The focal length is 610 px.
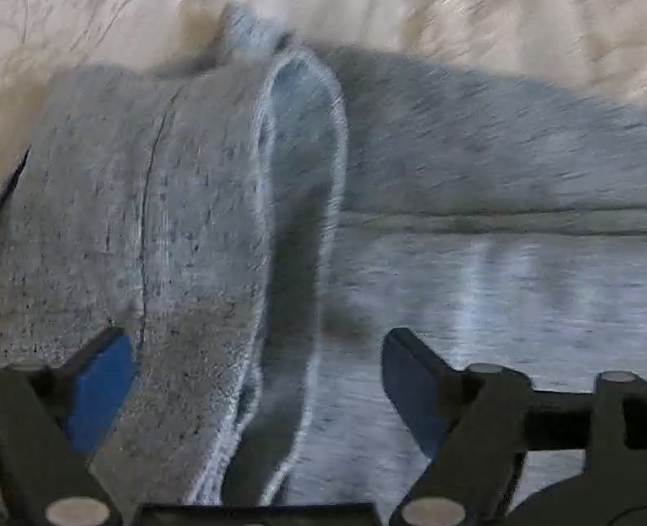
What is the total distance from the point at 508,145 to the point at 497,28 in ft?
0.159

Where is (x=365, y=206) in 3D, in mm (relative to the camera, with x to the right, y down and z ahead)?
(14, -18, 193)

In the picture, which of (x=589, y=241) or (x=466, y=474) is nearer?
(x=466, y=474)

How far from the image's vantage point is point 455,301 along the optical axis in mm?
175

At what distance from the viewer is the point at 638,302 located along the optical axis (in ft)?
0.504

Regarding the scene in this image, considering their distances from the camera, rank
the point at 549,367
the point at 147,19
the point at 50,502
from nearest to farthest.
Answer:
the point at 50,502 < the point at 549,367 < the point at 147,19

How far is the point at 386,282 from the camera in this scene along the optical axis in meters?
0.182

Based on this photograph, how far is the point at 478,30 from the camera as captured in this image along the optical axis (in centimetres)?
19.7

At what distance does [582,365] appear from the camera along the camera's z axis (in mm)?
157

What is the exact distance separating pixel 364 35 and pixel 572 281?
12.0cm

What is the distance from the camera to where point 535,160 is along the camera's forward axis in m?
0.172

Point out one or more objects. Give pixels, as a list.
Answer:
- pants (128,229)

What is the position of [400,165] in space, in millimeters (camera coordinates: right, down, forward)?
(25, -31, 191)

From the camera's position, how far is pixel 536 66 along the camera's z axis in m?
0.182

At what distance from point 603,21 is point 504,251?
0.087 metres

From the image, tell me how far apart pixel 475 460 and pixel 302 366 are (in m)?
0.101

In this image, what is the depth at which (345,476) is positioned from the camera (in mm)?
164

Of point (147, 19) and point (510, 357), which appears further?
point (147, 19)
